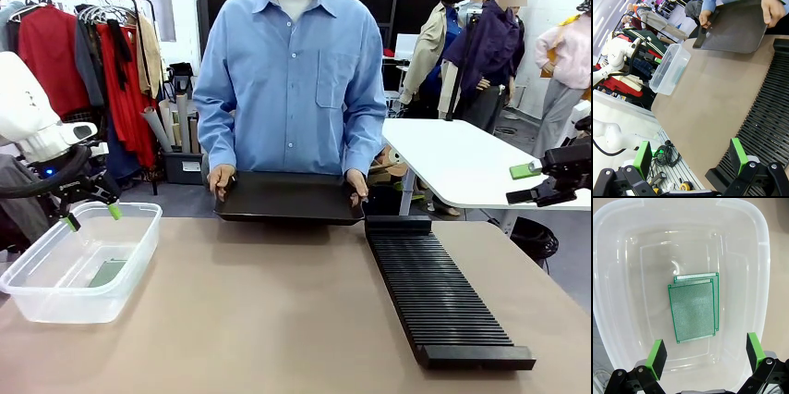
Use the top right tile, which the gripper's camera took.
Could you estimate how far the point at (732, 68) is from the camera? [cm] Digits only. 56.6
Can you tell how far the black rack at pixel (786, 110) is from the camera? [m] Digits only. 0.321
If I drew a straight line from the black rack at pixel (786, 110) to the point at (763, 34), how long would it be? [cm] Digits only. 24.7
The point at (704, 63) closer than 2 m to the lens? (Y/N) Y.
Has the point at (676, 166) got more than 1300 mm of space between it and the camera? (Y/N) N.
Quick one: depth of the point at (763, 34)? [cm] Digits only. 40.5
